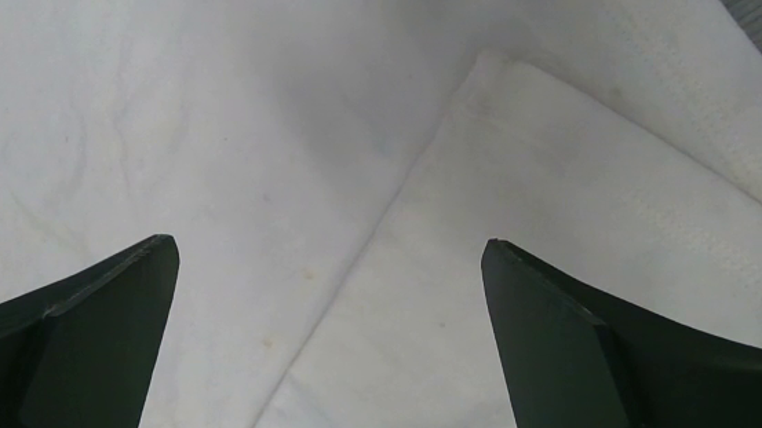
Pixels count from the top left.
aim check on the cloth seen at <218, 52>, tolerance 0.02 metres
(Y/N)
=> N
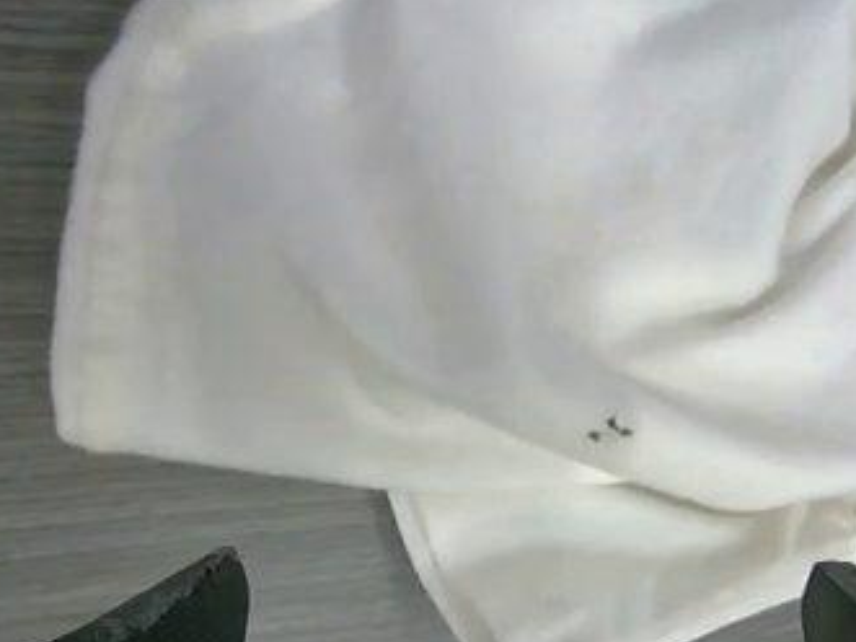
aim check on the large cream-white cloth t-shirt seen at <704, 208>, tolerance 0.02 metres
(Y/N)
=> N
